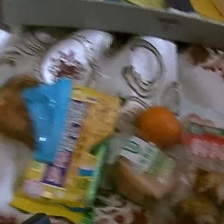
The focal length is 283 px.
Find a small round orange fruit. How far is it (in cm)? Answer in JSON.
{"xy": [160, 126], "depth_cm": 23.0}
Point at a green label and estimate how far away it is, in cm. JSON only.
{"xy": [143, 169], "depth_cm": 19.8}
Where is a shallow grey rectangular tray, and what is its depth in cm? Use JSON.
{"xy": [139, 22], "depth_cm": 26.8}
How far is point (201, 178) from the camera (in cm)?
20.7
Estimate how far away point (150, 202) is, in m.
0.20
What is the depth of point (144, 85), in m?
0.25
